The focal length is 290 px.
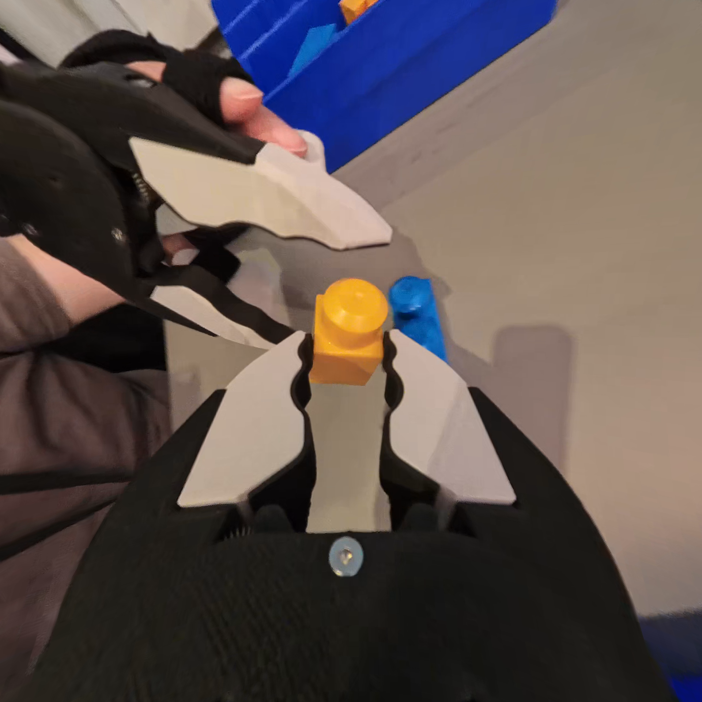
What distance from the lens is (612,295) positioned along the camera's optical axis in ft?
0.653

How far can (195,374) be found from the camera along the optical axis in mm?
345

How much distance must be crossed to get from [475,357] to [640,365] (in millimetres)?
96

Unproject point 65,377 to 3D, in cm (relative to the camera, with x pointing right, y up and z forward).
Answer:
(-32.5, -3.0, 33.6)

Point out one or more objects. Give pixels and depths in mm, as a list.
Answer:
- grey table [569, 227]: 218 mm
- yellow one-stud block [342, 357]: 128 mm
- blue bin [380, 76]: 251 mm
- blue two-stud block [418, 323]: 199 mm

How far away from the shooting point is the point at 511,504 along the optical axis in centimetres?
6.2

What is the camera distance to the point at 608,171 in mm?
216

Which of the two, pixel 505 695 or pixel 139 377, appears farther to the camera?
pixel 139 377

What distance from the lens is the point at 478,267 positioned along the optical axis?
240 millimetres

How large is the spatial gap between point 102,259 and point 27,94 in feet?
0.193

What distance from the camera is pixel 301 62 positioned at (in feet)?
1.102

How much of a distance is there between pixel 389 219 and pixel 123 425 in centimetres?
38.3

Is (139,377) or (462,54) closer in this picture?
(462,54)

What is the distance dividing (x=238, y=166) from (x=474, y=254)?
203 millimetres

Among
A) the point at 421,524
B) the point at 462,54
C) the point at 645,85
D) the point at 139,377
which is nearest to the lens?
the point at 421,524

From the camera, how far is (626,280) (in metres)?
0.198

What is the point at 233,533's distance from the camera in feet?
0.204

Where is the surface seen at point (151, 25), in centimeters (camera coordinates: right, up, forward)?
(-124.2, 202.6, 183.1)
